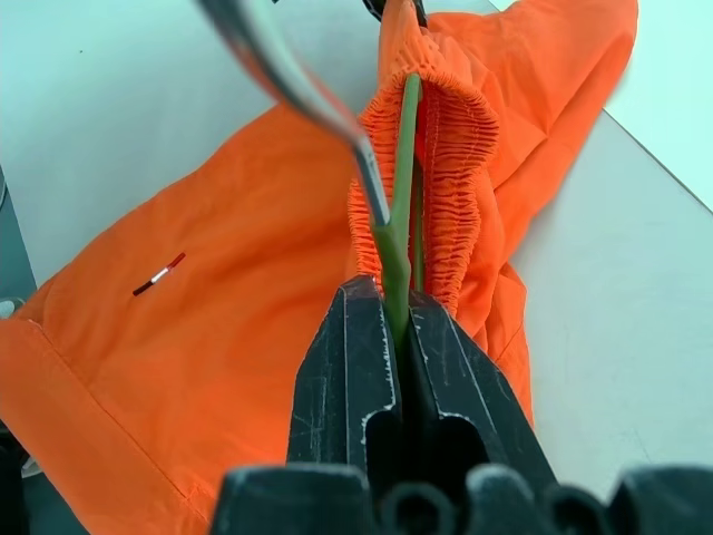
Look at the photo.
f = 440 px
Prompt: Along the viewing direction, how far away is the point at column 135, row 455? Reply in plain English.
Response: Close to 8.7 inches.

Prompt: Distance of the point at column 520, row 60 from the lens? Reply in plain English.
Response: About 8.8 inches.

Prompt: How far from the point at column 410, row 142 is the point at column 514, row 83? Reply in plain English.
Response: Roughly 5.9 inches.

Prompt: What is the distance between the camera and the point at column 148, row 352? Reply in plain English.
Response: Somewhere near 9.5 inches.

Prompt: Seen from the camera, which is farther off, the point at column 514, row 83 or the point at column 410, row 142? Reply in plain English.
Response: I think the point at column 514, row 83.

